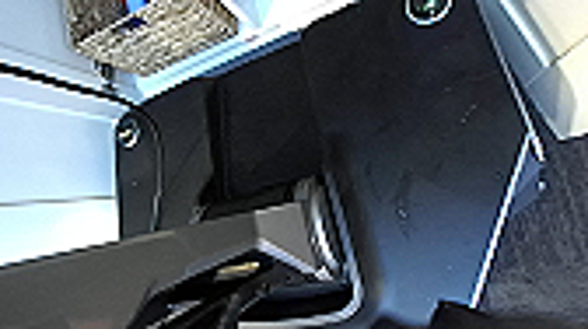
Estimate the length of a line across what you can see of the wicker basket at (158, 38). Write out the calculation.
Physical span ≈ 34.0 cm
Edges: (71, 38), (229, 38)
Span in the image = 229 − 71 = 158 px
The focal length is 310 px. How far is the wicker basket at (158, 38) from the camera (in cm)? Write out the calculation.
Distance from the camera = focal length × physical span ÷ span in the image = 310 × 34.0 ÷ 158 = 66.7 cm
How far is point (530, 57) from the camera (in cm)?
46.9
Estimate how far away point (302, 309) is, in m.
0.40
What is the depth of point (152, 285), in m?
0.15
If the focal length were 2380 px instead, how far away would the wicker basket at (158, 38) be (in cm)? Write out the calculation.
Distance from the camera = focal length × physical span ÷ span in the image = 2380 × 34.0 ÷ 158 = 512.2 cm
